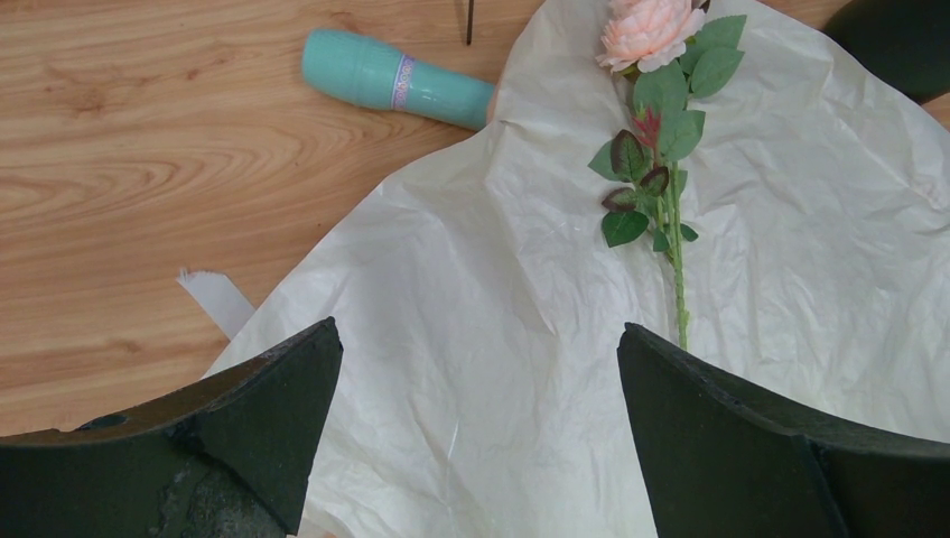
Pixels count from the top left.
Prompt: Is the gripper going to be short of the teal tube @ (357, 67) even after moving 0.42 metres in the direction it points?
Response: Nope.

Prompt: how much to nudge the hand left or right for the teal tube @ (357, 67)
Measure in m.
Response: 0.080 metres to the left.

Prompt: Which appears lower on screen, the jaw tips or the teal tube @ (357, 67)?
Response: The jaw tips.

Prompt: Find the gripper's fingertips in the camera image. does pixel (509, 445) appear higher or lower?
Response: Lower.

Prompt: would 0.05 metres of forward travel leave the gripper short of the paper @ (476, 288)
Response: Yep.

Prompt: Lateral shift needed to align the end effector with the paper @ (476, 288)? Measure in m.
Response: 0.003 metres to the left.

